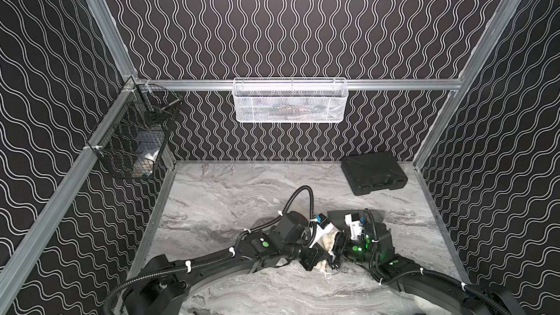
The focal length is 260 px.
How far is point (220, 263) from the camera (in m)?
0.511
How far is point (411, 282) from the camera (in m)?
0.593
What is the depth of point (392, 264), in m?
0.666
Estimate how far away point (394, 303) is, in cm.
83.9
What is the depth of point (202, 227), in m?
1.011
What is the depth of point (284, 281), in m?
0.882
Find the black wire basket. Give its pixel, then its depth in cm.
(143, 109), 97.9 cm
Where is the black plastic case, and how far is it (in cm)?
(367, 172), 111.9 cm
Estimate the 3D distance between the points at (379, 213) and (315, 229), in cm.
42.9
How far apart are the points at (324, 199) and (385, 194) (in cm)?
26.7
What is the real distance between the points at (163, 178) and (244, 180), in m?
0.392
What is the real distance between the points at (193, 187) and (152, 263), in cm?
72.1
